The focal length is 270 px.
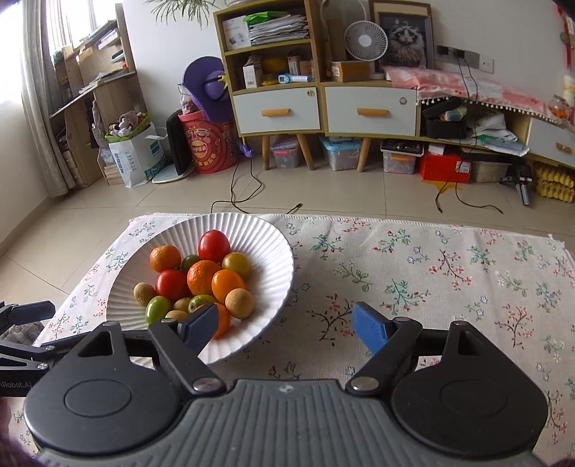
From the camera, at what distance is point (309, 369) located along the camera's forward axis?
0.671 feet

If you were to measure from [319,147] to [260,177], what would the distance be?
0.300 meters

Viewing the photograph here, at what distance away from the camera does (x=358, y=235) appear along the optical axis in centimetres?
32.1

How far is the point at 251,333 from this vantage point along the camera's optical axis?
0.198 metres

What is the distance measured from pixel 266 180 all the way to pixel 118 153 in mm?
910

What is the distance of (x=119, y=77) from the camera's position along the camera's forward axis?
1.139 metres

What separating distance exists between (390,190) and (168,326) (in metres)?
1.037

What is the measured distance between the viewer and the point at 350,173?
111.9cm

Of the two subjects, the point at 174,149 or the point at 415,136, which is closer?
the point at 415,136

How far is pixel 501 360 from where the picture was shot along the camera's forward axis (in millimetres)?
53

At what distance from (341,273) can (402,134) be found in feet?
2.913

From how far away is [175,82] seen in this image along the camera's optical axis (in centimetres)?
123.9

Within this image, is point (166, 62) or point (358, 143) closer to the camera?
point (358, 143)

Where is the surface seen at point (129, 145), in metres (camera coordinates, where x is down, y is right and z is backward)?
(-0.548, -0.866, -1.228)

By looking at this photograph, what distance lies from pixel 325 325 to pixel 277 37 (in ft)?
3.314

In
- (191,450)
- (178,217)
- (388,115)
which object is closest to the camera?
(191,450)

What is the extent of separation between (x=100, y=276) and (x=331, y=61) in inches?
41.75

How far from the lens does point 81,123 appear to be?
1446 mm

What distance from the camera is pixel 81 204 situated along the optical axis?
1.426m

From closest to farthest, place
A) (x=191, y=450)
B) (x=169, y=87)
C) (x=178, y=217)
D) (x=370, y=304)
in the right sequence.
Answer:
(x=191, y=450) → (x=370, y=304) → (x=178, y=217) → (x=169, y=87)

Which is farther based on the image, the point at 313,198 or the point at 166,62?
the point at 166,62

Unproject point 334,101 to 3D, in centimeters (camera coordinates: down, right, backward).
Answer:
(-54.6, 18.7, -91.2)

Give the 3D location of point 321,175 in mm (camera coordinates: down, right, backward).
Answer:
(-297, 158, -1133)
